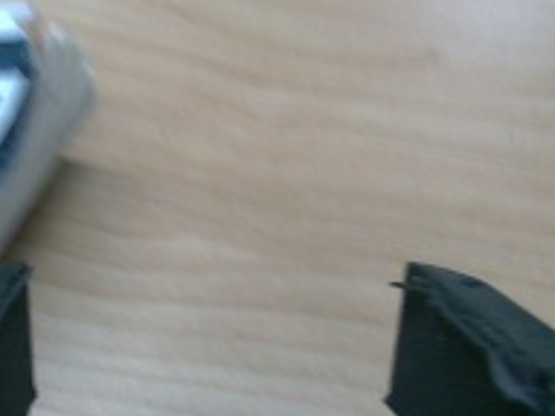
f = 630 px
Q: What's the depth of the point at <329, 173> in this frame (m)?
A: 0.179 meters
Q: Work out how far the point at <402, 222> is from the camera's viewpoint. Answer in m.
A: 0.172 meters
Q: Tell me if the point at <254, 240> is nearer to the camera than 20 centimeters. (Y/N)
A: Y
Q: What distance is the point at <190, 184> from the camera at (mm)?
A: 168 millimeters
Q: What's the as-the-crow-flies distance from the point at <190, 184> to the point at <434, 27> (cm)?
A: 10.9 centimeters
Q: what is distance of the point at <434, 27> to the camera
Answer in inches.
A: 9.0 inches
